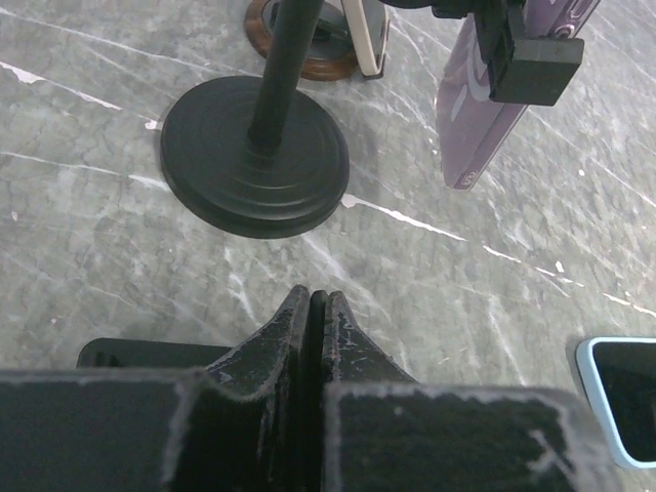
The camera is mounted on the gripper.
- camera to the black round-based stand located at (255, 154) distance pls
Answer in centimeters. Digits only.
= 25.4
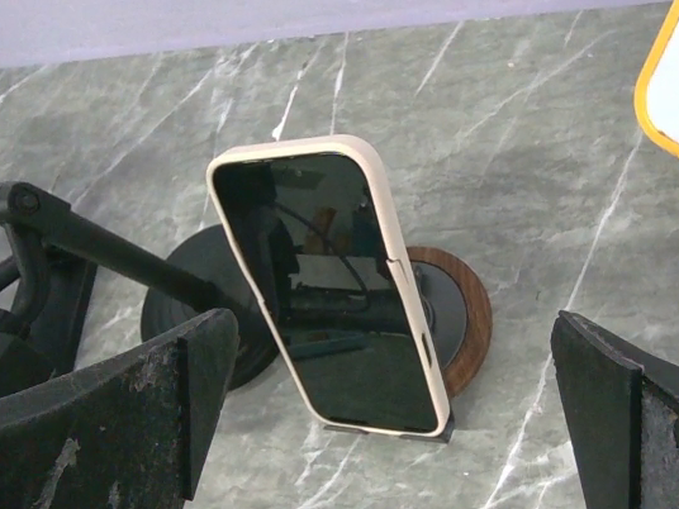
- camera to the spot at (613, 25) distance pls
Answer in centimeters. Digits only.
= 32.3
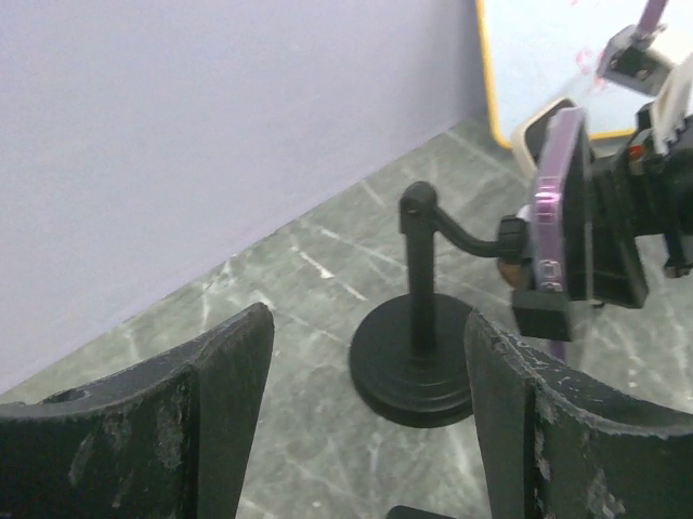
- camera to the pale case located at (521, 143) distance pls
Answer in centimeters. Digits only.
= 31.1
